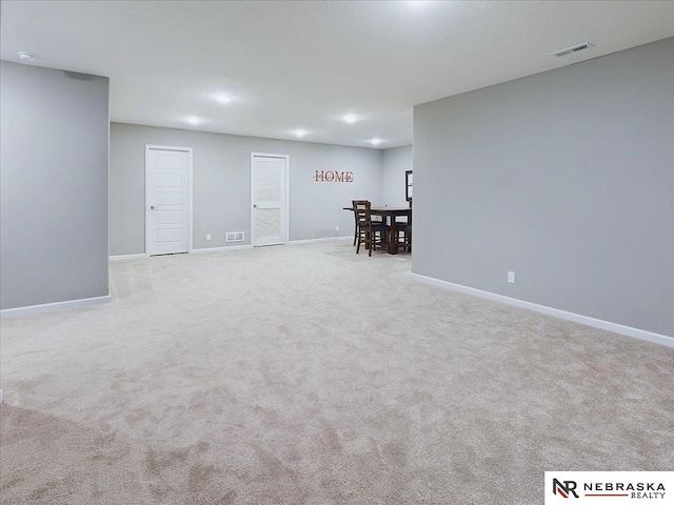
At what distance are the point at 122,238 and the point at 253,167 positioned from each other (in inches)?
115

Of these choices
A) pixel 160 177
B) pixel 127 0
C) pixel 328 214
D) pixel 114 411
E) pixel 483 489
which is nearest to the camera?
pixel 483 489

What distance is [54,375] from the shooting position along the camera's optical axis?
2.61 metres

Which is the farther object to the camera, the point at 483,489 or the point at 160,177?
the point at 160,177

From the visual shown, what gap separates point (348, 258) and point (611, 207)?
4562 millimetres

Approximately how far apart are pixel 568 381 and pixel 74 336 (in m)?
3.74

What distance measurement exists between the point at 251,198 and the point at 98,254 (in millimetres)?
4538

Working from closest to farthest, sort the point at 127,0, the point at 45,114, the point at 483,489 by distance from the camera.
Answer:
the point at 483,489
the point at 127,0
the point at 45,114

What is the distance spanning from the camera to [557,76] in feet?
12.8

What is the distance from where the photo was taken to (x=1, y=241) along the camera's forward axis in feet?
12.6

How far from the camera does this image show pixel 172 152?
7715 mm

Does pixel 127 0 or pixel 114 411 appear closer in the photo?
pixel 114 411

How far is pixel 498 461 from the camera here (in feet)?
5.82

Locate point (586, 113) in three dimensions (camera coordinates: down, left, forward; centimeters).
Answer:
(-127, -227, 369)

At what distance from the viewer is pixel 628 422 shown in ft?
6.81

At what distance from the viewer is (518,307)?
4.30 meters

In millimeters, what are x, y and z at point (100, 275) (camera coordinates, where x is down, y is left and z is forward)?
(246, 2573, 4410)

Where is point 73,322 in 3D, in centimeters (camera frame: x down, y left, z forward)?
(65, 244, 375)

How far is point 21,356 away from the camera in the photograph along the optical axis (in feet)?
9.59

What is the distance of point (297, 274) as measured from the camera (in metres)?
6.07

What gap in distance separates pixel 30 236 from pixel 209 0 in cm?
295

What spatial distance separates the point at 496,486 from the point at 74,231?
441 centimetres
